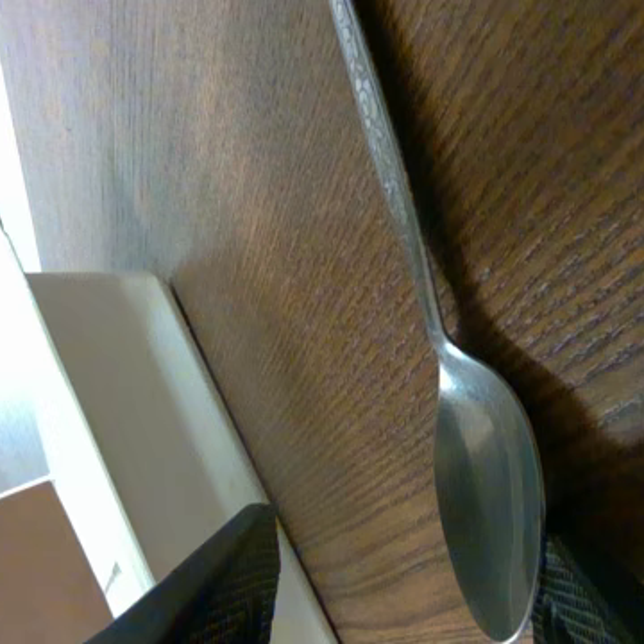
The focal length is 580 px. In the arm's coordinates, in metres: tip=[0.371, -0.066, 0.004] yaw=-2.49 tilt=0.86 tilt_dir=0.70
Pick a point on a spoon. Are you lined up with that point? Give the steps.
Spoon: pixel (489, 480)
Spot straight below the gripper: (453, 497)
Offset right in the picture ≈ 0.007 m
Offset up in the picture ≈ 0.008 m
Picture right, in the arm's axes = (cos(yaw), sin(yaw)) = (cos(-2.49), sin(-2.49)) = (-0.795, -0.606)
Picture up, in the arm's axes = (-sin(yaw), cos(yaw)) = (0.606, -0.795)
Move = offset right · picture right + offset up · picture up = 0.007 · (-0.795, -0.606) + 0.008 · (0.606, -0.795) = (-0.001, -0.011) m
Target = tip + move = (0.371, -0.066) + (-0.001, -0.011) = (0.370, -0.077) m
Distance to move = √((-0.001)² + (-0.011)²) = 0.011 m
Lined up (within 0.02 m)? 0.011 < 0.02, so yes
